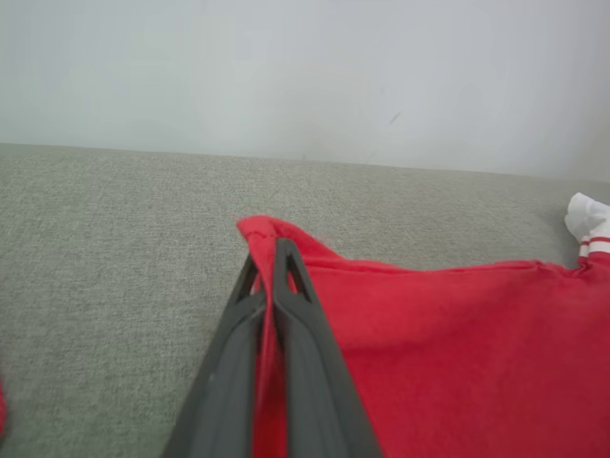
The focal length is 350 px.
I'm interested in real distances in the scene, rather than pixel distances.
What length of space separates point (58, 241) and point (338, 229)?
0.525 ft

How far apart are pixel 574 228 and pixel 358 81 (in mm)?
278

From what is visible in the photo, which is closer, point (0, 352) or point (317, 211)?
point (0, 352)

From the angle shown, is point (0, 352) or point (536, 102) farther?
point (536, 102)

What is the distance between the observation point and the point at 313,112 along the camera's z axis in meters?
0.445

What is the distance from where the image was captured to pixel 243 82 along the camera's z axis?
0.396 meters

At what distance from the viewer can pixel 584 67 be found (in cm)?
52.8

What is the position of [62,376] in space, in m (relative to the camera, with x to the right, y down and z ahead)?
(-0.085, 0.053, 0.114)

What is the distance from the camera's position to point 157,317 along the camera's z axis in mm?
143

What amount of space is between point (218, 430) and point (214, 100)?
15.76 inches

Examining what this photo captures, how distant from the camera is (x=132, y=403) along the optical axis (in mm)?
115

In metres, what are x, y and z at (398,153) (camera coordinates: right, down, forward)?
(0.135, -0.110, 0.524)

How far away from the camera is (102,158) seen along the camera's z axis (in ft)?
0.818

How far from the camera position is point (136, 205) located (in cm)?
20.1

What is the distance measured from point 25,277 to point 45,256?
0.015 m

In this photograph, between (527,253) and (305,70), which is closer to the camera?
(527,253)

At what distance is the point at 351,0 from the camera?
379 millimetres
